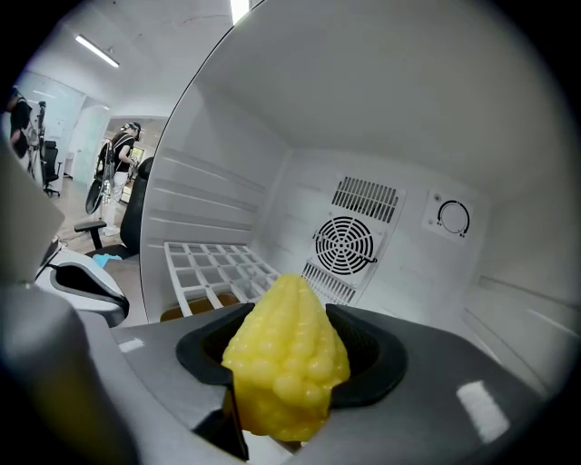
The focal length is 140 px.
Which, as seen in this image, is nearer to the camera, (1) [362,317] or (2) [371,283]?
(1) [362,317]

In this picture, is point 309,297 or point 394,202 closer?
point 309,297

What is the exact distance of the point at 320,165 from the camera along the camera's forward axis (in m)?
0.227

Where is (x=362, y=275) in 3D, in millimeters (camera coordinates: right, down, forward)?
(100, 59, 173)

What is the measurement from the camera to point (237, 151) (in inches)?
7.59

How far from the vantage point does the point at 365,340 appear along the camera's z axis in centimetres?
5.3

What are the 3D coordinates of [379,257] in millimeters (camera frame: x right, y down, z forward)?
(120, 33, 163)

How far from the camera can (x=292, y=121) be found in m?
0.171

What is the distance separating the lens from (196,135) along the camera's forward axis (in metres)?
0.141

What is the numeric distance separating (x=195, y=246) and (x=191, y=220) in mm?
42

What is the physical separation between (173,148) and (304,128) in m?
0.188

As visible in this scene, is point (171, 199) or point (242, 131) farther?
point (242, 131)

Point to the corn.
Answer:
(283, 337)

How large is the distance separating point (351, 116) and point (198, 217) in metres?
0.251

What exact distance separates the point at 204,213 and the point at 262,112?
0.182m

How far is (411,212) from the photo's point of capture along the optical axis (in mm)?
144

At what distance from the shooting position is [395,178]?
6.21 inches

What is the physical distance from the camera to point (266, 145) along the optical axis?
223 mm
